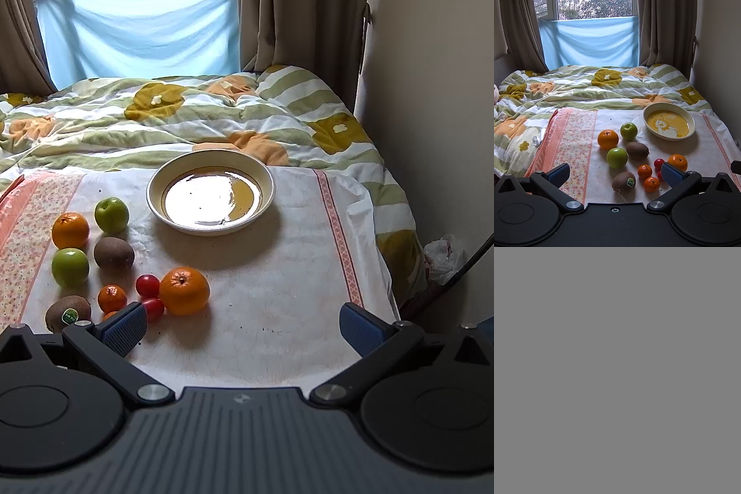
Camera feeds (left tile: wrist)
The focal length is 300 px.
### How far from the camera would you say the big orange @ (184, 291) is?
326 mm

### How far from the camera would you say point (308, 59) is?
1195 mm

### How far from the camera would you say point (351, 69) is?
1250 mm

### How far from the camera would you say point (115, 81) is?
1121 mm

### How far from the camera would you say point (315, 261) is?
407 mm

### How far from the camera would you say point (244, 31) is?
1141 mm

